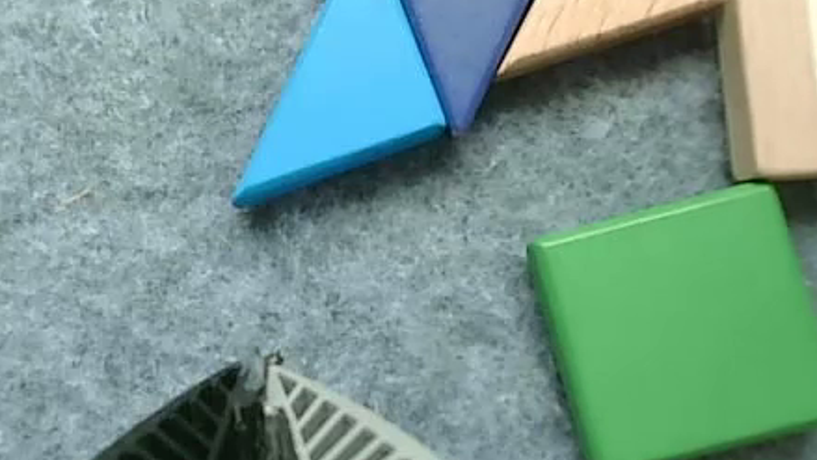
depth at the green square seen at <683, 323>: 118 millimeters
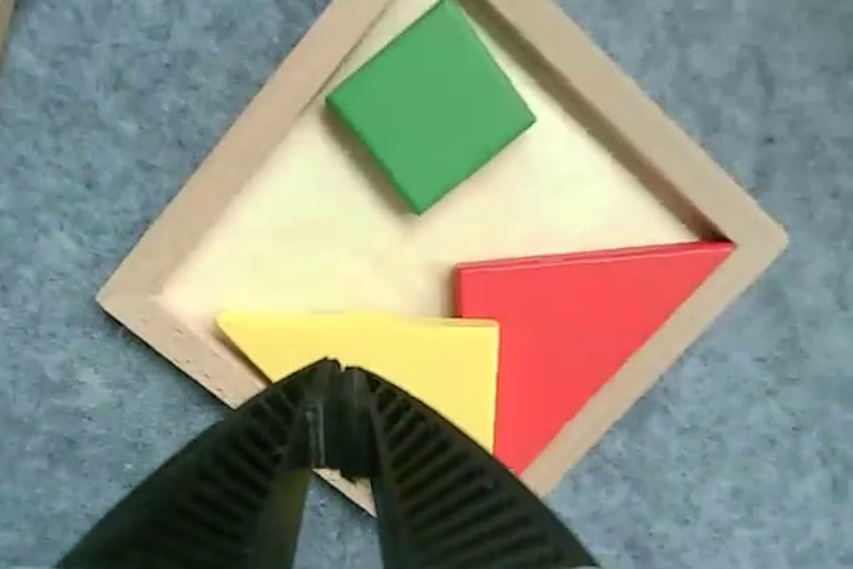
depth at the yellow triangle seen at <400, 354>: 162 millimeters
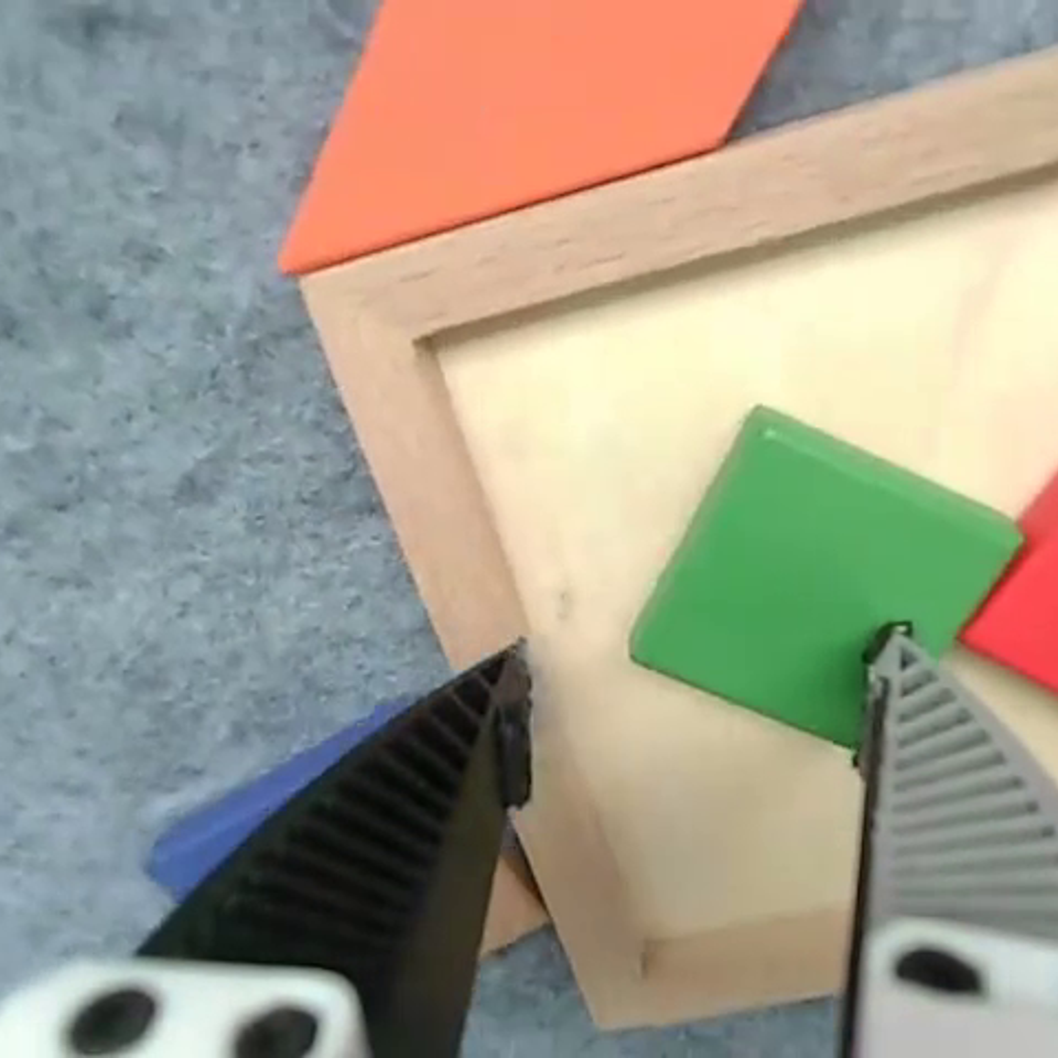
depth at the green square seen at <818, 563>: 116 millimeters
